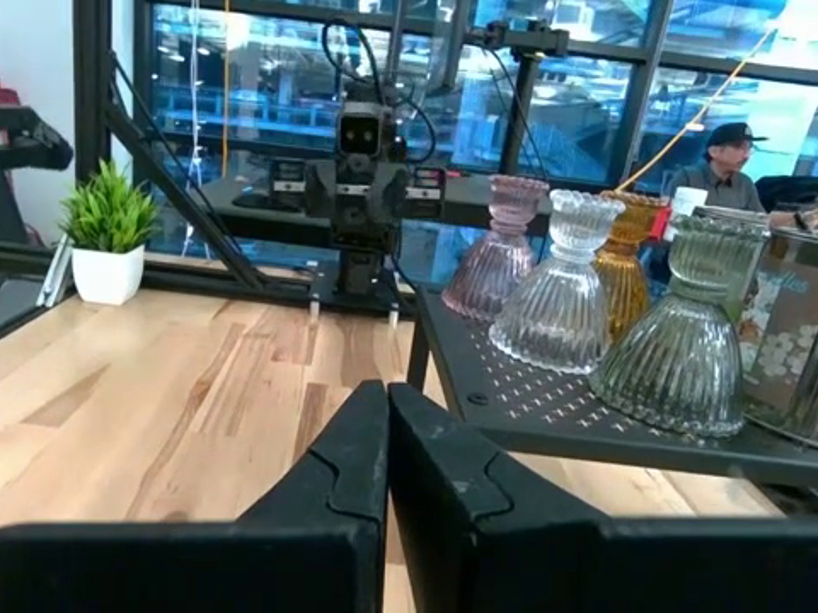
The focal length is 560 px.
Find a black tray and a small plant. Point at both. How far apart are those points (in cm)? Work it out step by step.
Black tray: pixel (532, 407), depth: about 25.3 cm
Small plant: pixel (109, 205), depth: about 66.1 cm
Gap across the image: about 40.2 cm
Depth gap = 66.1 - 25.3 = 40.8 cm
Total distance = sqrt(gap across the image^2 + depth gap^2) = sqrt(40.2^2 + 40.8^2) = 57.3 cm
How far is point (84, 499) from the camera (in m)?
0.35
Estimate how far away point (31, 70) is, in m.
2.64
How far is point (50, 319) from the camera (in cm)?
62.0
